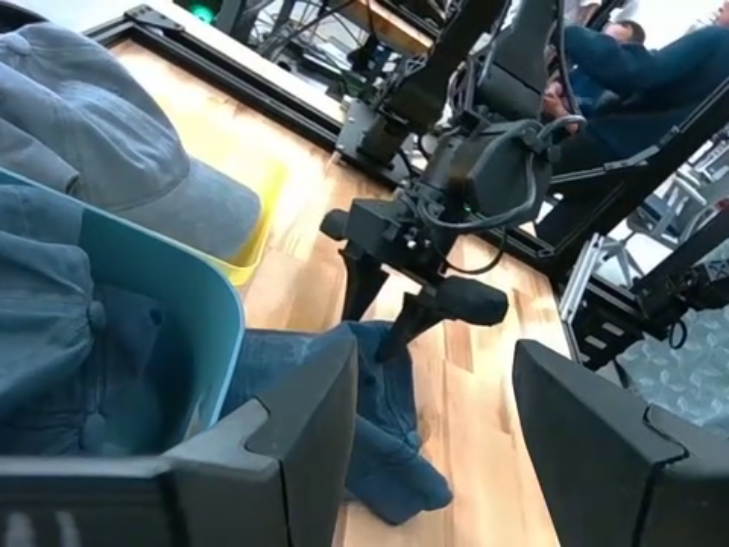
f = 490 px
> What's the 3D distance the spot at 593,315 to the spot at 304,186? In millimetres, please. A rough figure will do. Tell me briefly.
I get 591 mm.
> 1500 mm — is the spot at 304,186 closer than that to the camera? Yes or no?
Yes
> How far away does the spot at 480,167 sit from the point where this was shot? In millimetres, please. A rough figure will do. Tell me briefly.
Somewhere near 341 mm.
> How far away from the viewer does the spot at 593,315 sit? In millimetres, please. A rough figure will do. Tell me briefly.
Maybe 892 mm.
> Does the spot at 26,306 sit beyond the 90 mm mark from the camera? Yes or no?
Yes
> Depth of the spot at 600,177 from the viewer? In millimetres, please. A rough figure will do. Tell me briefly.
Maybe 736 mm.
